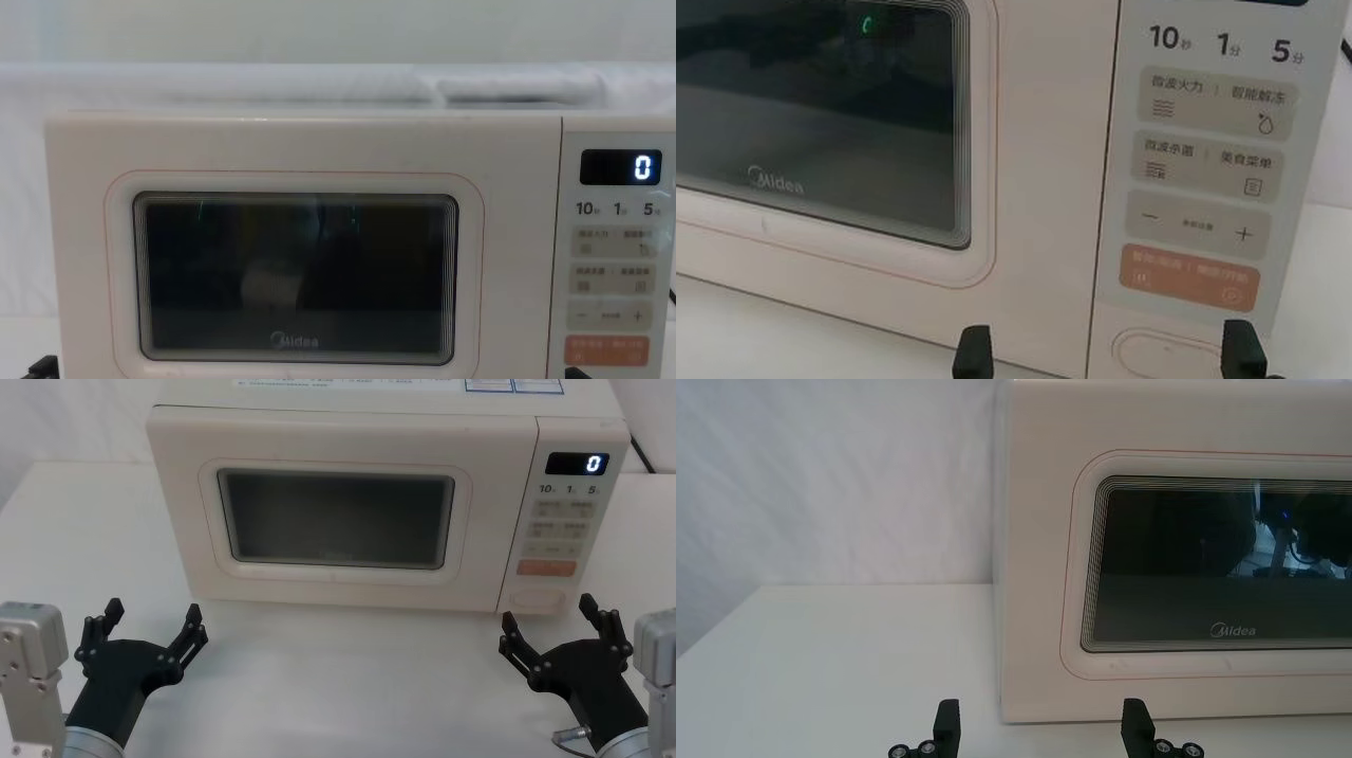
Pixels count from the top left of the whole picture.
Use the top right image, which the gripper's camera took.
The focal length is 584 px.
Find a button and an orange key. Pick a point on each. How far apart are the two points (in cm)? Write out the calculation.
Button: pixel (1172, 353), depth ≈ 26.8 cm
Orange key: pixel (1189, 277), depth ≈ 25.0 cm
Gap in the image plane ≈ 3.9 cm
Depth gap = 26.8 − 25.0 = 1.8 cm
Total distance = √(gap in the image plane² + depth gap²) = √(3.9² + 1.8²) = 4.3 cm
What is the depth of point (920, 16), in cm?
24.7
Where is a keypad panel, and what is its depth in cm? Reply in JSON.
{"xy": [1224, 106], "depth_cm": 22.0}
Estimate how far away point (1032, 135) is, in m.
0.25
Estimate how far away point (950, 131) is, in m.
0.26
